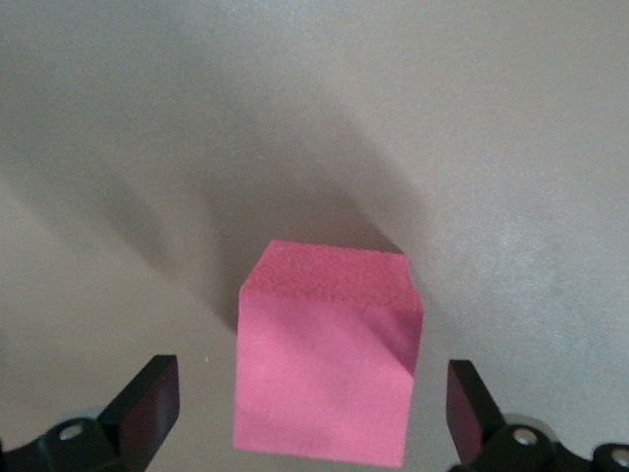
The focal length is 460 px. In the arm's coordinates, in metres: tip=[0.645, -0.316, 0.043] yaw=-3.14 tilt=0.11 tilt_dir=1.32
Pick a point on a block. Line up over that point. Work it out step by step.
Block: pixel (326, 366)
Going straight down, the gripper lands at: (313, 383)
Error right in the image ~ 0.006 m
Error up in the image ~ 0.014 m
Image right, in the arm's axes = (cos(yaw), sin(yaw)) = (cos(-3.14), sin(-3.14)) = (-1.000, -0.002)
Image up, in the arm's axes = (-sin(yaw), cos(yaw)) = (0.002, -1.000)
Move = error right * image right + error up * image up = 0.006 * (-1.000, -0.002) + 0.014 * (0.002, -1.000) = (-0.006, -0.014) m
New position = tip + move = (0.645, -0.316) + (-0.006, -0.014) = (0.639, -0.330) m
Length of the move = sqrt((-0.006)**2 + (-0.014)**2) = 0.015 m
Already lined up (within 0.02 m)? 0.015 < 0.02, so yes
